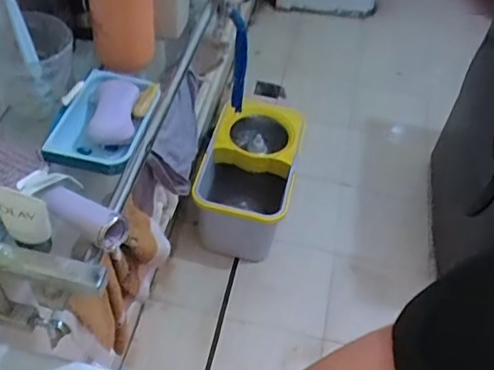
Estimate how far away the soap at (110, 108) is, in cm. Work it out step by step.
Edges: (113, 79), (113, 145)
Actual span ≈ 6.8 cm
Apparent span = 145 − 79 = 66 px
Focal length ≈ 530 px
Distance from the camera = focal length × actual span / apparent span = 530 × 6.8 / 66 = 54.6 cm
